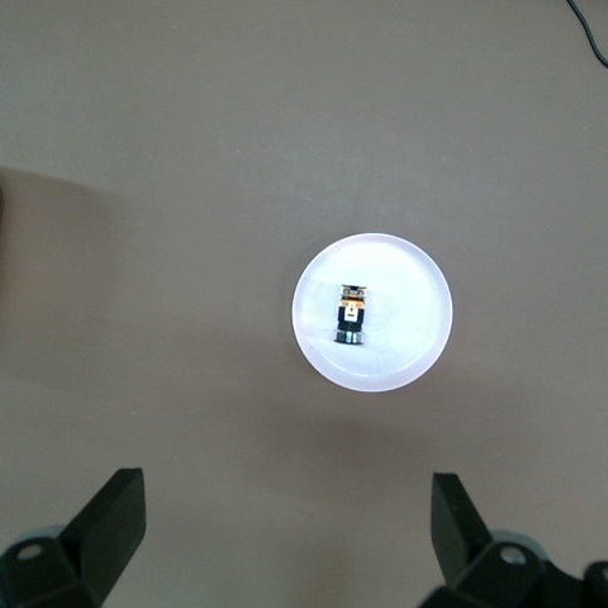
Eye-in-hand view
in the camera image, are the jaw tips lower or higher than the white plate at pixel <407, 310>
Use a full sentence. In the camera image, the jaw tips appear lower than the white plate at pixel <407, 310>.
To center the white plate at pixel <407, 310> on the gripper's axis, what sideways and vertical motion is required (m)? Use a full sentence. Pointing the fingers straight at the white plate at pixel <407, 310> calls for a shift of 0.11 metres right and 0.01 metres up.
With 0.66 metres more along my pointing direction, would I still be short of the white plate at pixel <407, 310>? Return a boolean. False
